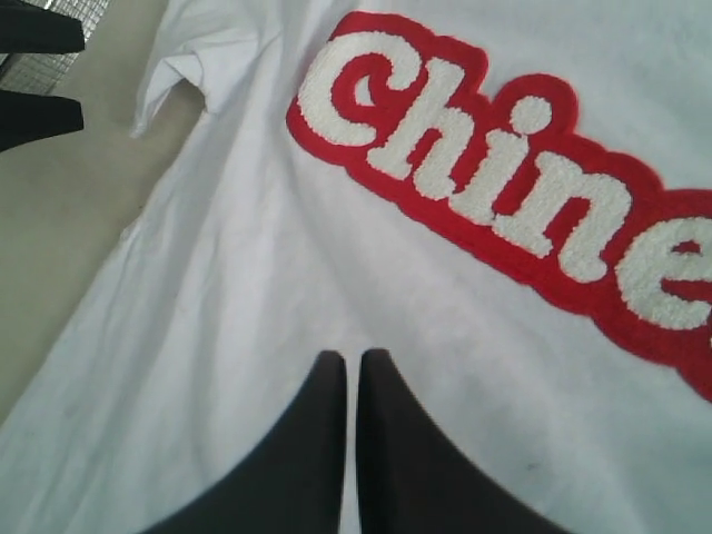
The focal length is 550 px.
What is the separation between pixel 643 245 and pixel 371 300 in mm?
117

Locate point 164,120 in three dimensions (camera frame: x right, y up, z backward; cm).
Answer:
(-12.7, 8.3, -37.0)

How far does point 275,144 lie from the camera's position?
30.7 cm

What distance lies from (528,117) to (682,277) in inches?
3.68

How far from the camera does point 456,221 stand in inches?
9.93

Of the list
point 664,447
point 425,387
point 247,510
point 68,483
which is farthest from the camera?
point 68,483

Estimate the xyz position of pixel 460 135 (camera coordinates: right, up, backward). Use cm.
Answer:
(5.1, 5.2, -26.3)

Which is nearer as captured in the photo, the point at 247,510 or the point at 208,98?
the point at 247,510

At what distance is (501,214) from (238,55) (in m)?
0.189

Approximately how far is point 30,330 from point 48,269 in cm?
4.2

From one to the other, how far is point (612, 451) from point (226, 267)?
0.649ft

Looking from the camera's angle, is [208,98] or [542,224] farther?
[208,98]

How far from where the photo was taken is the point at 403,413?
8.9cm

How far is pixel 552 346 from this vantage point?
220 mm

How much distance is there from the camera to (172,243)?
322mm

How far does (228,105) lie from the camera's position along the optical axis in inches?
13.10

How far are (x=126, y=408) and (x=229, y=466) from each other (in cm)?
7.9

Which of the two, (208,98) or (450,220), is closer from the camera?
(450,220)

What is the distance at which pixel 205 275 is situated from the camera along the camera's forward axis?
0.301 meters

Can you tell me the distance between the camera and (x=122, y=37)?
0.412 m

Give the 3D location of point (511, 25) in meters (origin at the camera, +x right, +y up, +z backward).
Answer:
(0.076, 0.106, -0.268)

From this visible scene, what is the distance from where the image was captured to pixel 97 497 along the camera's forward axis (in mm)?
300

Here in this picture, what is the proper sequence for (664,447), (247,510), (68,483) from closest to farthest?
(247,510)
(664,447)
(68,483)
